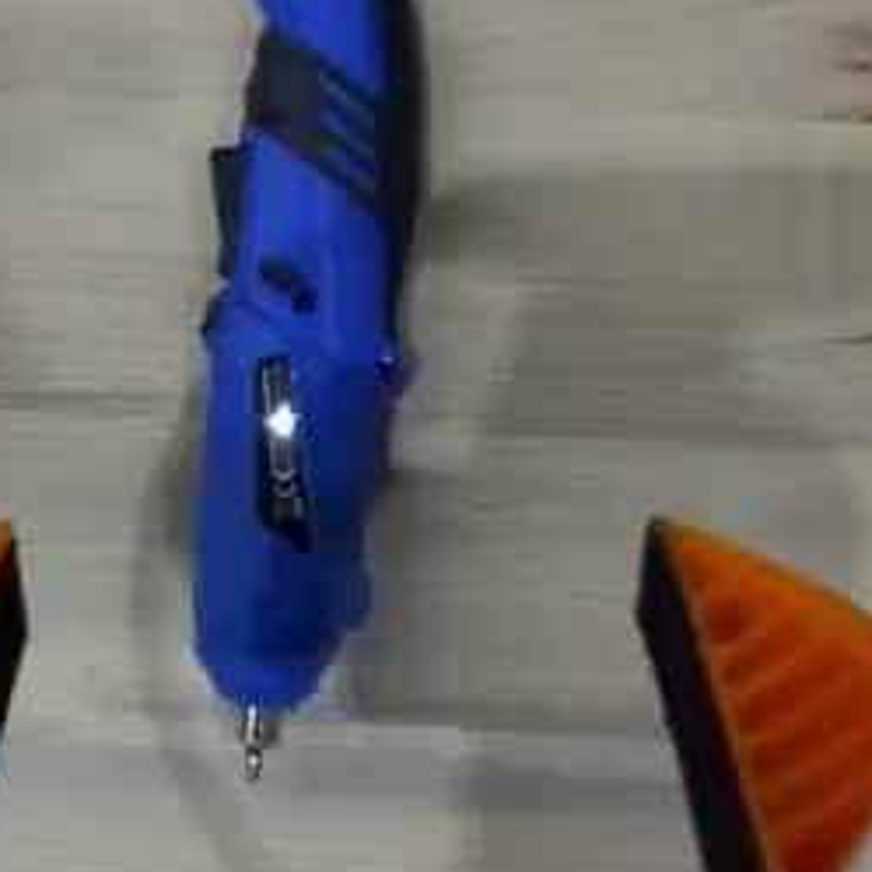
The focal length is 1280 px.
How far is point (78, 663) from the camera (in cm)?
38.4
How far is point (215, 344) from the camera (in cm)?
33.7
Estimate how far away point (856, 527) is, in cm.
37.0
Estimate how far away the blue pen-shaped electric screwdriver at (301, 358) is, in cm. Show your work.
Physical size ≈ 5.4 cm
Edges: (209, 353), (412, 366)
Apparent size = √((412 − 209)² + (366 − 353)²) = 203 px
Distance from the camera = focal length × physical size / apparent size = 1280 × 5.4 / 203 = 34.0 cm
